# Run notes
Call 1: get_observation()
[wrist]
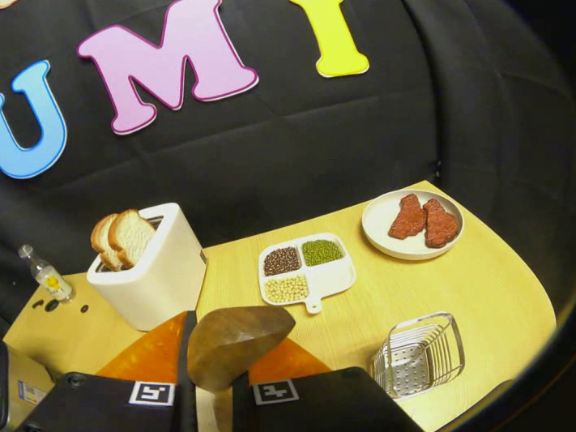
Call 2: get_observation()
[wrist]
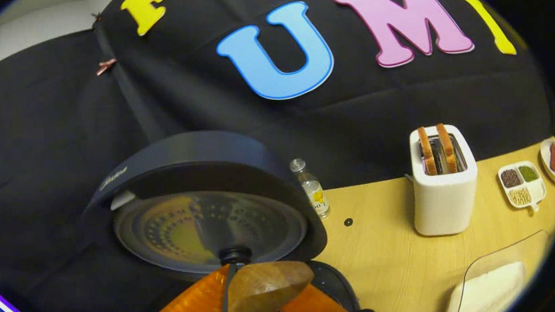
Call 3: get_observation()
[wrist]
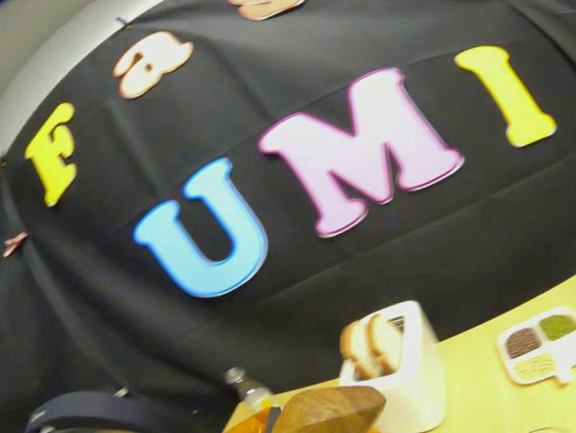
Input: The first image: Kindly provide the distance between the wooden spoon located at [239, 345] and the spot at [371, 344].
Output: Best guess: 11.8 inches.
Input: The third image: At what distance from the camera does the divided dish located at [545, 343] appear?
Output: It's about 12.9 inches away.
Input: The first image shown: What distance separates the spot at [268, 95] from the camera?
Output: Approximately 20.6 inches.
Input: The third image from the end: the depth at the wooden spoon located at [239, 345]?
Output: Around 3.1 inches.
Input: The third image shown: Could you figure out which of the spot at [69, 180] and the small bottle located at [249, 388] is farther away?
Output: The spot at [69, 180] is the more distant one.
